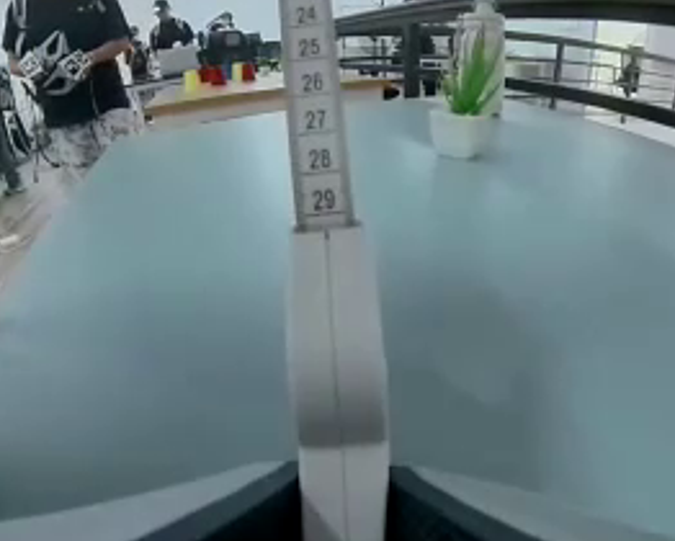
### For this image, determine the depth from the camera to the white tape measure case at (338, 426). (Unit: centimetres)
Around 8.8cm.

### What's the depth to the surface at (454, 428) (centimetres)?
Depth: 12.6cm.

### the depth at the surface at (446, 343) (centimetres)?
Roughly 16.3cm from the viewpoint.

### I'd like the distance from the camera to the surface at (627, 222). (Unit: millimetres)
Maybe 249mm.

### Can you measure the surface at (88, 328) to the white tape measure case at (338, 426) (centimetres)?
Around 16.7cm, point to point.

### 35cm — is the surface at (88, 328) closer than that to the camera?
yes

